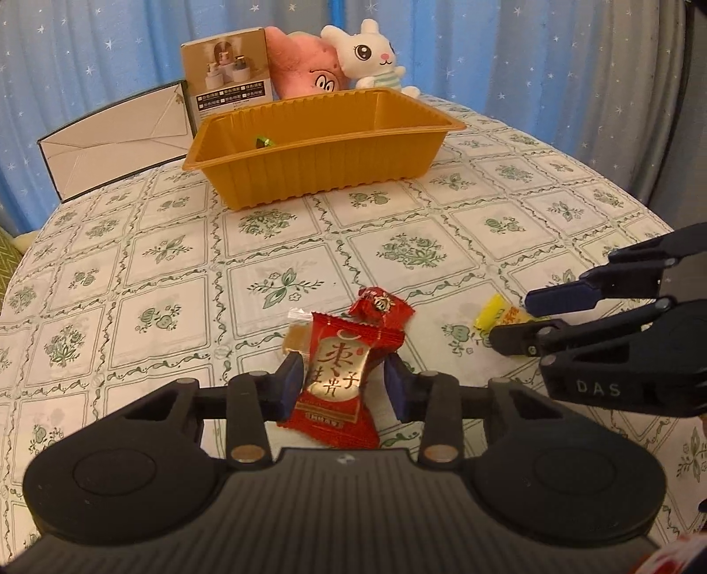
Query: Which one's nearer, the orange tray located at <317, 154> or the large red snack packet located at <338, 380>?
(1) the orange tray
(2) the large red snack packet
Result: 2
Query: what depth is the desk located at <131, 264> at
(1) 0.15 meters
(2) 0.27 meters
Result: 2
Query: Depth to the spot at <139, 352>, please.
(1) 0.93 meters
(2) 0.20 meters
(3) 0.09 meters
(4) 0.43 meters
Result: 2
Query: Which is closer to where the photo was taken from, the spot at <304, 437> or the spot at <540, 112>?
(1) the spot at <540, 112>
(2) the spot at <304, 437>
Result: 2
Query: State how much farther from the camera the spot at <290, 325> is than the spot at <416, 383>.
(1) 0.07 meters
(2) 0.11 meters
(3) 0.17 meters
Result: 2
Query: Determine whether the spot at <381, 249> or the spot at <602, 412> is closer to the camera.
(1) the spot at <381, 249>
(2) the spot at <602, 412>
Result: 2
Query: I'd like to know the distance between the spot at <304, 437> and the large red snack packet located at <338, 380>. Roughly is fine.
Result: 0.04 meters.
